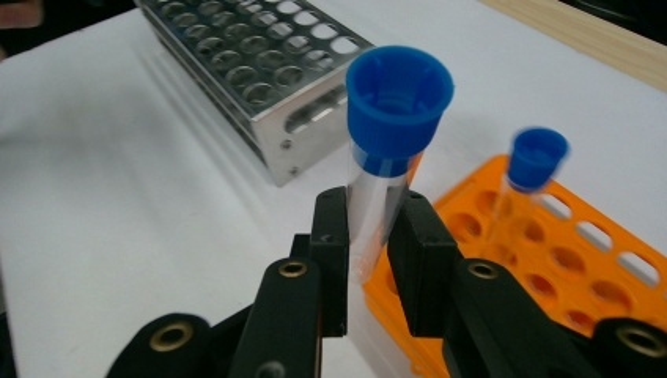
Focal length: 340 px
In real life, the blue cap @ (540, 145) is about 2.1 centimetres long.
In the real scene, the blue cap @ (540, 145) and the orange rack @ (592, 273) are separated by 9.8 centimetres, point to point.
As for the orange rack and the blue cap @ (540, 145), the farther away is the orange rack.
